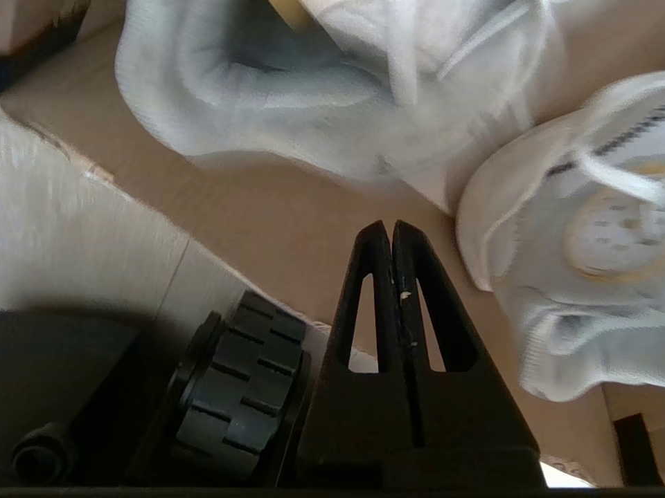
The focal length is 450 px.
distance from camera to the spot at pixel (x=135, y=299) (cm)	38.2
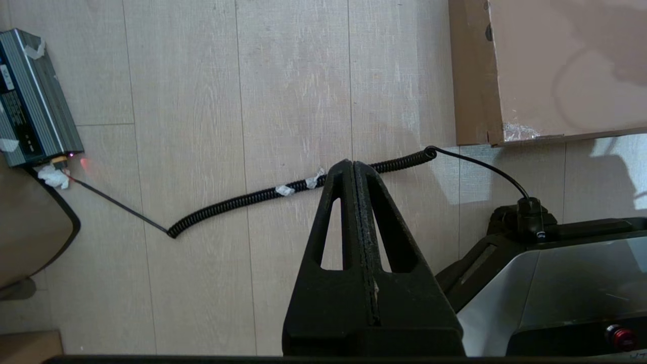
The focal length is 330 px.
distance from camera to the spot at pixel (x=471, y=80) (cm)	54.2
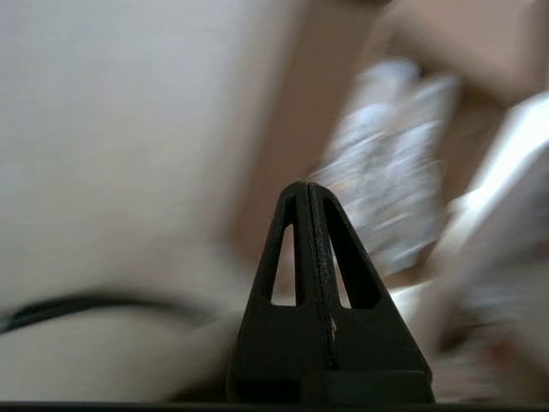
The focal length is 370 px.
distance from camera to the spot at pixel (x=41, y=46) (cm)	32.3
